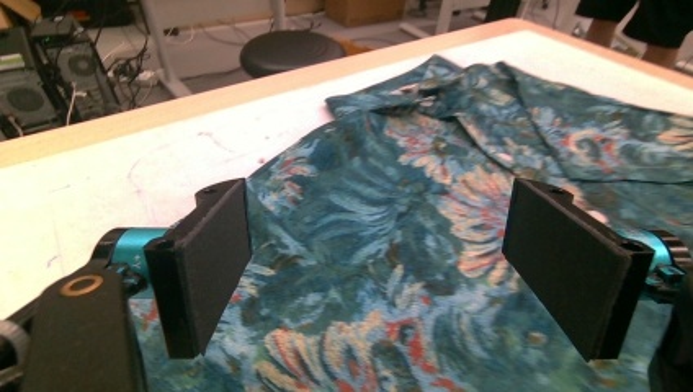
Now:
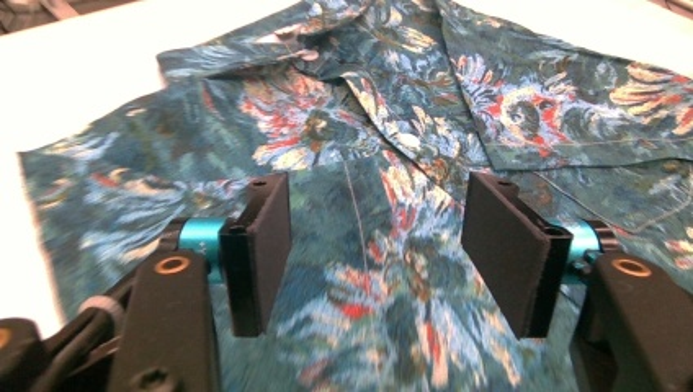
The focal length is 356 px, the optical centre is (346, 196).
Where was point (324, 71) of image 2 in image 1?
[438, 113]
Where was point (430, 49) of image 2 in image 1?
[511, 103]
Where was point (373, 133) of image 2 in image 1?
[478, 152]
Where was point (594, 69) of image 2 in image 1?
[641, 119]
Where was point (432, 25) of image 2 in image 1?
[509, 87]
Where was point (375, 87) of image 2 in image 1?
[476, 124]
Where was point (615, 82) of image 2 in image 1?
[660, 128]
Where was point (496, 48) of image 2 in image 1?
[561, 103]
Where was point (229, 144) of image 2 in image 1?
[381, 153]
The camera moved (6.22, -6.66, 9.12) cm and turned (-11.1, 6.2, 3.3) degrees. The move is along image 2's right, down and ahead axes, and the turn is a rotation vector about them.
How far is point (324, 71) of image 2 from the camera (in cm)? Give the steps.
In image 1: (438, 113)
Lens distortion: small
Corrected for the turn = (438, 113) rotated by (11.1, -6.2, -3.3) degrees = (395, 34)
Shift in x = 395 - 324 = 71 px
Pixels from centre = 395 - 346 = 49 px
Depth = (focal length * move right - pixels from centre * move ahead) / shift = (356 * 6.22 - 49 * 9.12) / 71 = (2214.32 - 446.88) / 71 = 1767.44 / 71 = 24.9 cm
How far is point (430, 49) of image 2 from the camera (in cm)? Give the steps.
In image 1: (511, 103)
Lens distortion: small
Corrected for the turn = (511, 103) rotated by (11.1, -6.2, -3.3) degrees = (469, 22)
Shift in x = 469 - 430 = 39 px
Pixels from centre = 469 - 346 = 123 px
Depth = (focal length * move right - pixels from centre * move ahead) / shift = (356 * 6.22 - 123 * 9.12) / 39 = (2214.32 - 1121.76) / 39 = 1092.56 / 39 = 28.0 cm
